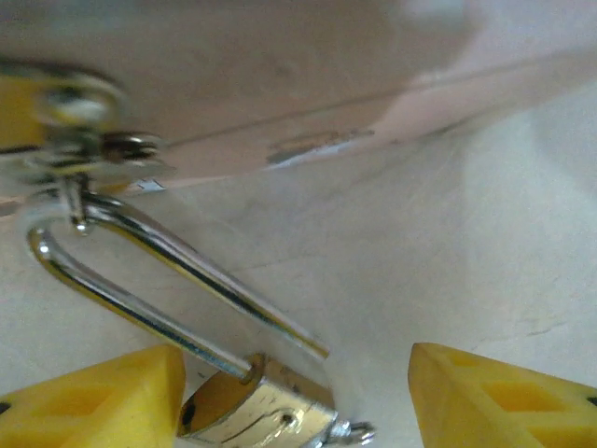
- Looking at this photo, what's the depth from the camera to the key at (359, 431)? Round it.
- It's 11 cm away.
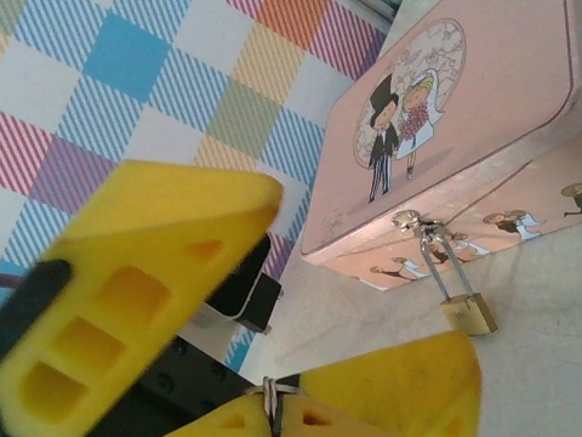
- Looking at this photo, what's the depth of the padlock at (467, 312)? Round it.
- It's 31 cm away.
